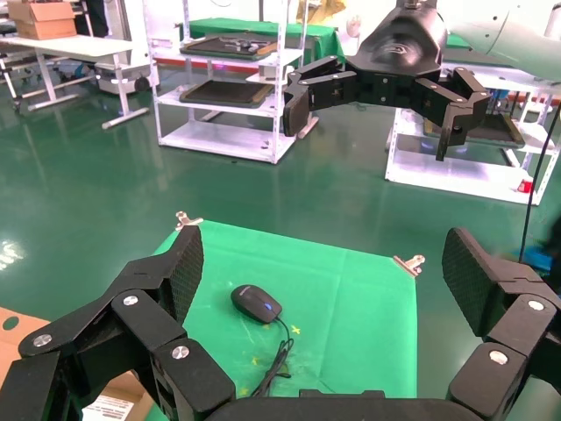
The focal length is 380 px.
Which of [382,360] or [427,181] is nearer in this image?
[382,360]

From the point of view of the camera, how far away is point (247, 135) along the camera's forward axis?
2.87 m

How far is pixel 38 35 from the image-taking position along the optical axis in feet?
10.08

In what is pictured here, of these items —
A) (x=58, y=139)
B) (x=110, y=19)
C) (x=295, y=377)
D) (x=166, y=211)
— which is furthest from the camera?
(x=110, y=19)

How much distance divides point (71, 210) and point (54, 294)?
623 millimetres

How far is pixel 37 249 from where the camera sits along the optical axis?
179.6cm

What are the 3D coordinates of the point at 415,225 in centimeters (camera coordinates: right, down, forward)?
(72.4, 8.2, 200.9)

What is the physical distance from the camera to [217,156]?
264.3 cm

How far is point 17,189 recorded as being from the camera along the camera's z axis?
222.2 centimetres

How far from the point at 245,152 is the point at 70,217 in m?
1.14

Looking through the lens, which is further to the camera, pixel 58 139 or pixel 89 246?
pixel 58 139

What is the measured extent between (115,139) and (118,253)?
136.5 cm

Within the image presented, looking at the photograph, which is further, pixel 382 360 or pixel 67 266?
pixel 67 266

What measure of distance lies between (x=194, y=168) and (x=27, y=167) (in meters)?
1.02

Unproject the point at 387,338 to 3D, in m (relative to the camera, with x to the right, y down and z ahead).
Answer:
(0.200, 0.241, 0.701)

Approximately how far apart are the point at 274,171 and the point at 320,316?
5.913 feet

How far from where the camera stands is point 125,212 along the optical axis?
2049 mm

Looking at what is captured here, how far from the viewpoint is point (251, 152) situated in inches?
104.04

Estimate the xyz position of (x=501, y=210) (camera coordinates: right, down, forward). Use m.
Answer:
(1.295, 0.002, 2.149)

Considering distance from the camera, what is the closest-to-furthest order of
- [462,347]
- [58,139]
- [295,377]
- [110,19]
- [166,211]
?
[295,377], [462,347], [166,211], [58,139], [110,19]

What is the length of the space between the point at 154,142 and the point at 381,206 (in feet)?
5.55

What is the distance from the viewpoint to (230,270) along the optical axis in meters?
0.85

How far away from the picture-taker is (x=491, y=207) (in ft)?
7.12
